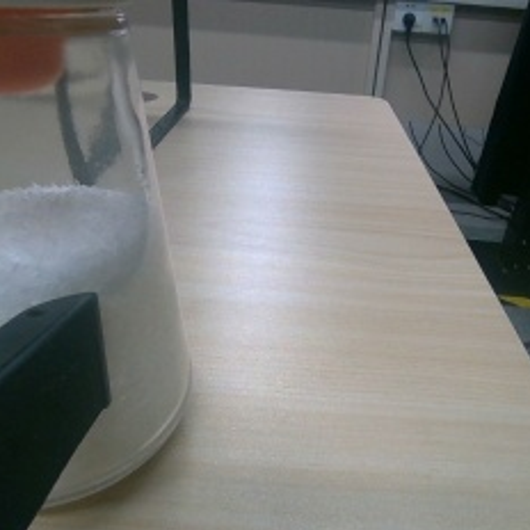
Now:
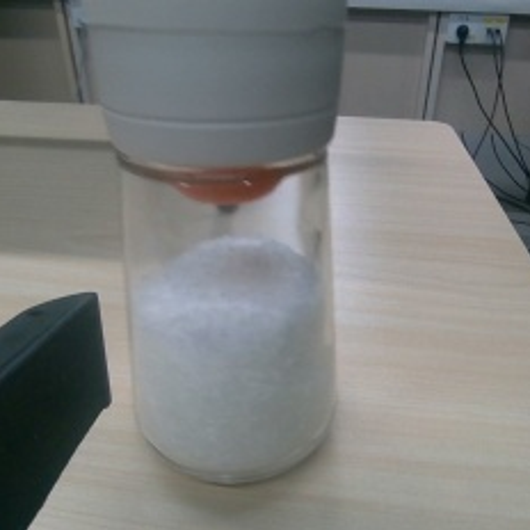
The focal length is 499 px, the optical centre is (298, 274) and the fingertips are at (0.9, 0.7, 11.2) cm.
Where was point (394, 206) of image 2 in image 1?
[314, 176]
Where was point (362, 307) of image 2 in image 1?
[257, 282]
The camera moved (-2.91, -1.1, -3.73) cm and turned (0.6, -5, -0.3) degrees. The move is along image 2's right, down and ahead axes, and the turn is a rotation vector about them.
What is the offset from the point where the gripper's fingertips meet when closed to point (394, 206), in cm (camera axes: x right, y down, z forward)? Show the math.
In image 1: (314, 176)
Lens distortion: small
With the camera's turn undone = (314, 176) rotated by (-0.6, 5, 0.3) degrees = (358, 181)
Parallax in x = 358 - 394 = -36 px
Pixels from centre = 358 - 298 = 60 px
Depth = (focal length · move right - pixels from centre · move ahead) / parallax = (499 · (-2.91) - 60 · (-3.73)) / (-36) = (-1452.09 - (-223.8)) / (-36) = -1228.29 / (-36) = 34.1 cm
Right of the camera = (x - centre x) · depth / focal length = (394 - 298) · 34.1 / 499 = 6.6 cm
Down from the camera = (y - centre y) · depth / focal length = (206 - 274) · 34.1 / 499 = -4.6 cm
Offset = (right, down, depth) - fingertips = (6.6, -4.6, 34.1) - (0.9, 0.7, 11.2) = (5.7, -5.3, 22.9) cm
Between the fingers? no
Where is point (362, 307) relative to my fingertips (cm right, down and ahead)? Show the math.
In image 1: (257, 282)
Lens distortion: small
With the camera's turn undone = (257, 282) rotated by (-0.6, 5, 0.3) degrees = (301, 287)
Parallax in x = 301 - 362 = -61 px
Pixels from centre = 301 - 298 = 3 px
Depth = (focal length · move right - pixels from centre · move ahead) / parallax = (499 · (-2.91) - 3 · (-3.73)) / (-61) = (-1452.09 - (-11.19)) / (-61) = -1440.9 / (-61) = 23.6 cm
Right of the camera = (x - centre x) · depth / focal length = (362 - 298) · 23.6 / 499 = 3.0 cm
Down from the camera = (y - centre y) · depth / focal length = (307 - 274) · 23.6 / 499 = 1.6 cm
Offset = (right, down, depth) - fingertips = (3.0, 1.6, 23.6) - (0.9, 0.7, 11.2) = (2.1, 0.9, 12.4) cm
Between the fingers? no
